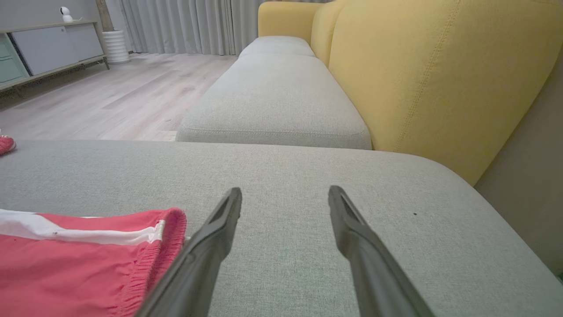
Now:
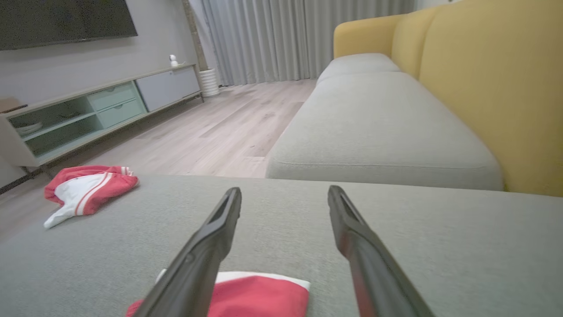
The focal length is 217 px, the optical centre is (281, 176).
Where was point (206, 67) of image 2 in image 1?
[112, 27]
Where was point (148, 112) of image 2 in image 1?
[30, 75]
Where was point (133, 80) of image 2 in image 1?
[8, 33]
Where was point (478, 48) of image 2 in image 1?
[365, 39]
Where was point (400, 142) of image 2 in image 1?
[297, 113]
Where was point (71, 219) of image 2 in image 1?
out of view
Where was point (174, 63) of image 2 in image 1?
[67, 18]
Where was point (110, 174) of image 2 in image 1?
out of view
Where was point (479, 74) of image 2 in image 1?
[363, 61]
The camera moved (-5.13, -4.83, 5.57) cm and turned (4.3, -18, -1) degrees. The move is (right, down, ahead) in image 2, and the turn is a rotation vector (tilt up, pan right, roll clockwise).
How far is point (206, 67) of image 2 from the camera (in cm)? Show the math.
In image 1: (112, 27)
Lens distortion: too large to triangulate
Depth by eye ≈ 322.1 cm
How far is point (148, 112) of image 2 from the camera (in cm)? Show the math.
In image 1: (30, 75)
Lens distortion: too large to triangulate
Depth by eye ≈ 217.6 cm
